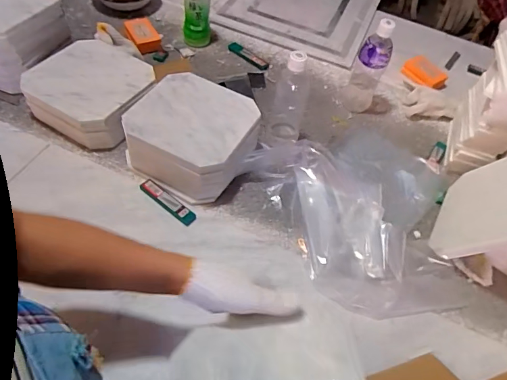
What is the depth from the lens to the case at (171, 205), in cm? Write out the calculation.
Edges: (143, 181), (193, 222)
Real size across the line of sight ≈ 11.1 cm
Size in pixels = √((193 - 143)² + (222 - 181)²) = 65 px
Focal length ≈ 410 px
Distance from the camera = focal length × real size / size in pixels = 410 × 11.1 / 65 = 70.0 cm
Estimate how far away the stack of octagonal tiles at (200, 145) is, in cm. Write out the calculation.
Edges: (127, 110), (238, 174)
Real size across the line of sight ≈ 24.0 cm
Size in pixels = √((238 - 127)² + (174 - 110)²) = 128 px
Distance from the camera = focal length × real size / size in pixels = 410 × 24.0 / 128 = 76.9 cm
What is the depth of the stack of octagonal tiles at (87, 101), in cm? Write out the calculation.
Edges: (20, 75), (124, 136)
Real size across the line of sight ≈ 24.0 cm
Size in pixels = √((124 - 20)² + (136 - 75)²) = 121 px
Distance from the camera = focal length × real size / size in pixels = 410 × 24.0 / 121 = 81.3 cm
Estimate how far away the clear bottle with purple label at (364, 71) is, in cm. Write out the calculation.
Edges: (392, 19), (350, 111)
Real size across the line of sight ≈ 21.6 cm
Size in pixels = √((392 - 350)² + (111 - 19)²) = 101 px
Distance from the camera = focal length × real size / size in pixels = 410 × 21.6 / 101 = 87.7 cm
